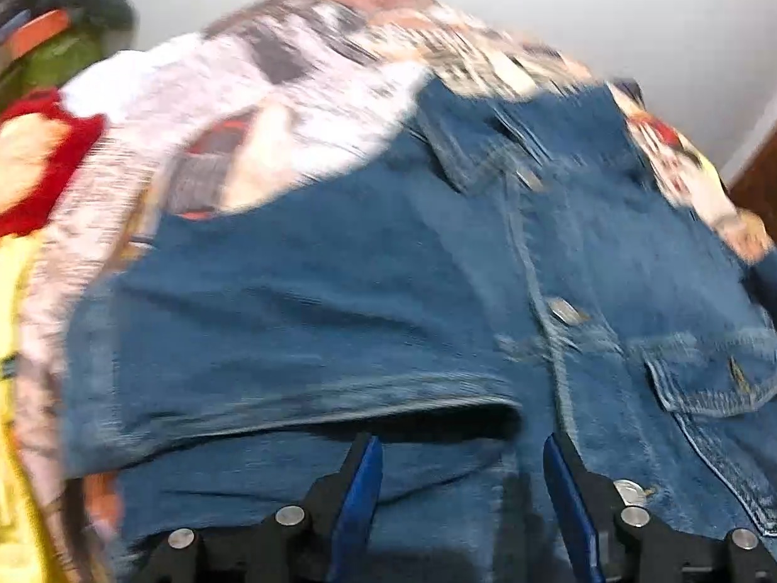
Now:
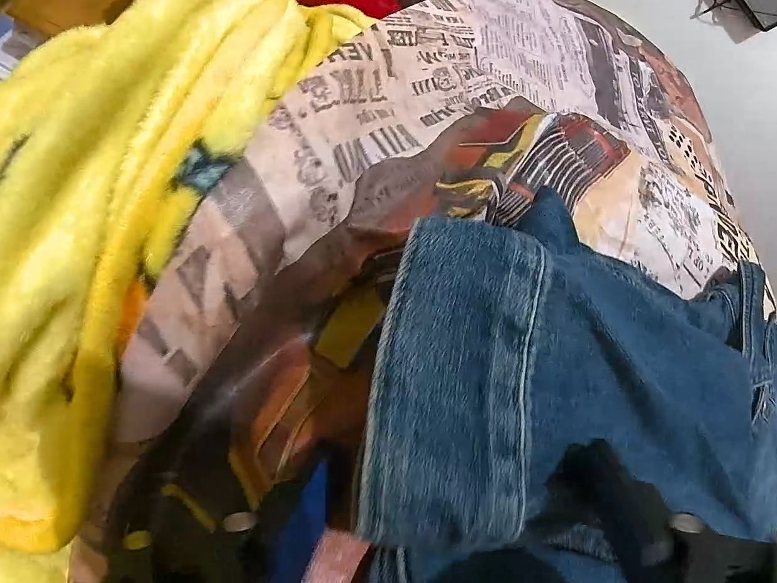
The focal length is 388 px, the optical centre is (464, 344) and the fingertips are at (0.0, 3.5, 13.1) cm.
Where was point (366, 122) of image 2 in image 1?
[63, 279]
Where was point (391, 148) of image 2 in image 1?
[82, 279]
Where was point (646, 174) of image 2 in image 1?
[294, 107]
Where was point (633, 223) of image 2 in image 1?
[288, 153]
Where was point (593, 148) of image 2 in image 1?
[228, 136]
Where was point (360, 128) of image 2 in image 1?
[60, 286]
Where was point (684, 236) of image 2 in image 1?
[356, 118]
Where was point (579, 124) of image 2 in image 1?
[207, 132]
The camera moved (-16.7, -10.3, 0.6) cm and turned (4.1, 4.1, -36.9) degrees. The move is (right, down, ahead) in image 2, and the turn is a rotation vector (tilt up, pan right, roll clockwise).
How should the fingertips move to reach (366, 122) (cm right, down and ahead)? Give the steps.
In image 1: (63, 279)
Lens distortion: too large to triangulate
Depth by eye ≈ 14.1 cm
Right of the camera ≈ -4.1 cm
Down from the camera ≈ -9.4 cm
From the fingertips = (right, down, depth) − fingertips = (-4.1, -9.4, 14.1) − (0.0, 3.5, 13.1) = (-4.1, -12.9, 1.0) cm
Would closing now pinch that exact spot? no
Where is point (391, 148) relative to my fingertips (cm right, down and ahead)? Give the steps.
In image 1: (82, 279)
Lens distortion: too large to triangulate
Depth by eye ≈ 15.3 cm
Right of the camera ≈ -3.2 cm
Down from the camera ≈ -8.6 cm
From the fingertips = (right, down, depth) − fingertips = (-3.2, -8.6, 15.3) − (0.0, 3.5, 13.1) = (-3.2, -12.1, 2.2) cm
Would closing now pinch that exact spot? no
